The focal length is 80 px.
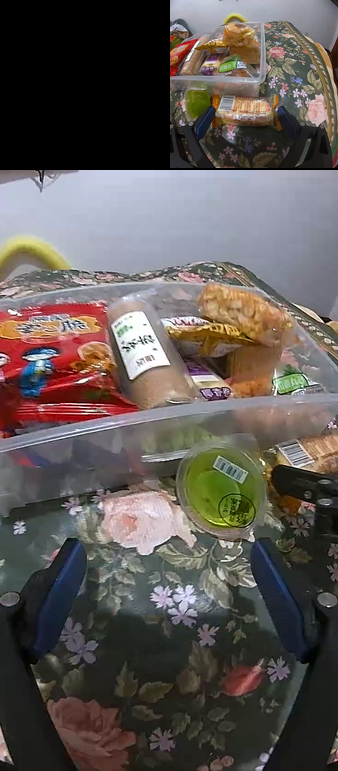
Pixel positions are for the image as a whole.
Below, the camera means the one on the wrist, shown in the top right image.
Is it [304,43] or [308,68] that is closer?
[308,68]

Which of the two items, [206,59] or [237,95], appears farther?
[206,59]

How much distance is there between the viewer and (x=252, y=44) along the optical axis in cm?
11.3

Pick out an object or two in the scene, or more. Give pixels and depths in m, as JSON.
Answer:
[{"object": "wrapped biscuit pack", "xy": [246, 110], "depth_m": 0.096}, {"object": "floral bedspread", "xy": [293, 72], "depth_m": 0.146}]

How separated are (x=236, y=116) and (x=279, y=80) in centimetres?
9.5

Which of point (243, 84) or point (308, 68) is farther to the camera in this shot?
point (308, 68)

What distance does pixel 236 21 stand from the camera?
0.961 meters

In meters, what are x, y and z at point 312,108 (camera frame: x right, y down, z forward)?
(0.100, 0.040, 0.105)

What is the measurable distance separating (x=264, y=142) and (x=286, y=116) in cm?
5.0

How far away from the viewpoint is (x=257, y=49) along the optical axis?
0.125m

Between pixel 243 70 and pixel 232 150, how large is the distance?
0.113 metres

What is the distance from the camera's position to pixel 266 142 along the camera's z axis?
0.089 m

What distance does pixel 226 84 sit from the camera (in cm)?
7.6

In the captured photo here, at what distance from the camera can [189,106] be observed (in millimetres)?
85

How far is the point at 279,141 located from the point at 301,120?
46 mm

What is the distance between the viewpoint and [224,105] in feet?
0.329

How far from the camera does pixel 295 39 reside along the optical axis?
0.230 meters

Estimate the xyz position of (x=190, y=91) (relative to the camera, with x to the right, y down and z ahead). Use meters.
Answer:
(-0.103, 0.011, 0.099)
